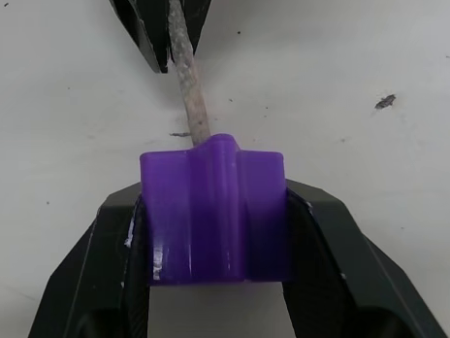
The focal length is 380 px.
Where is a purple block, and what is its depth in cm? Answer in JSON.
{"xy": [214, 196], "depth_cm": 7.8}
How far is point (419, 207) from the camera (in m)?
0.100
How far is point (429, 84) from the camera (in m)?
0.112
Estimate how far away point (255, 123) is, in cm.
10.7
